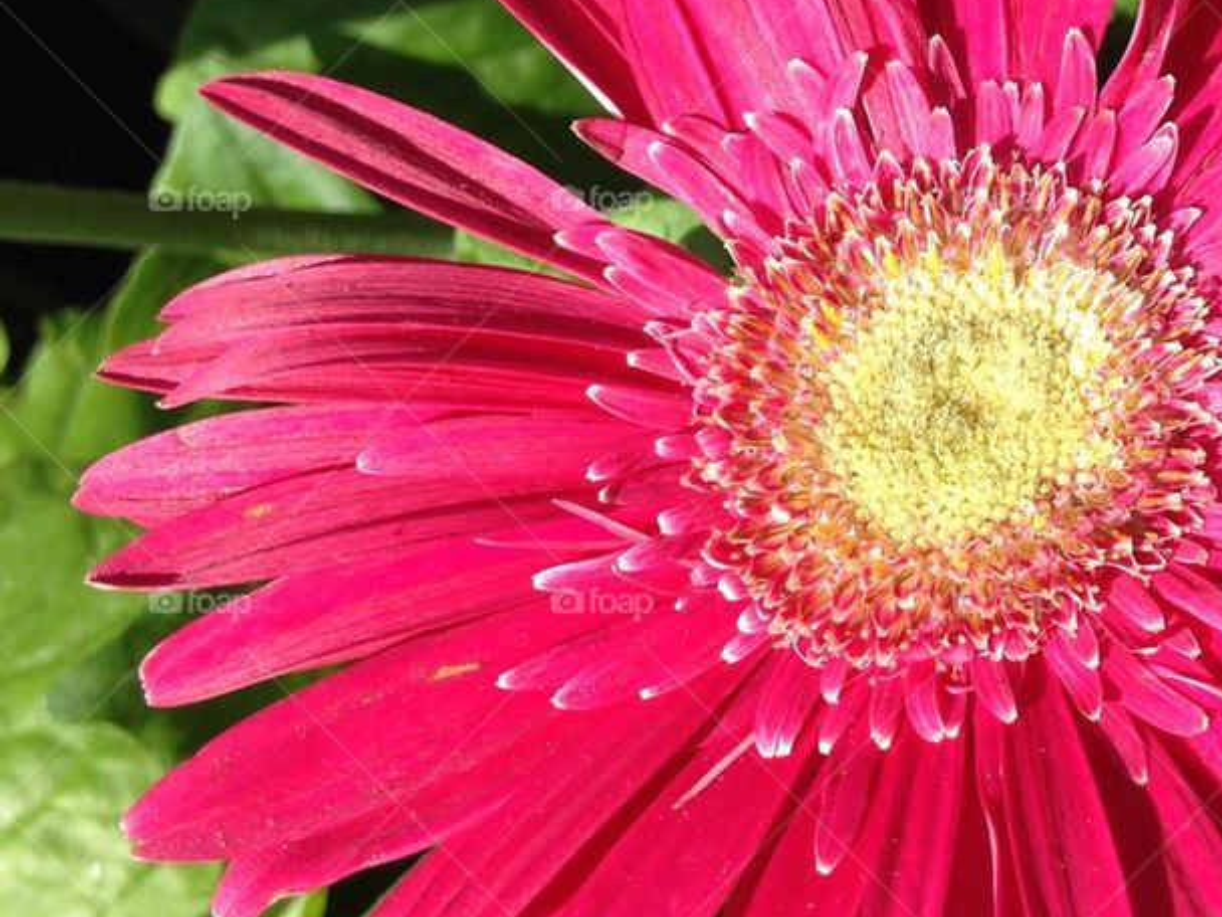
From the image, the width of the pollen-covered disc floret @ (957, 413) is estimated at 32 mm.
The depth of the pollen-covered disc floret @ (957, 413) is 170 mm.
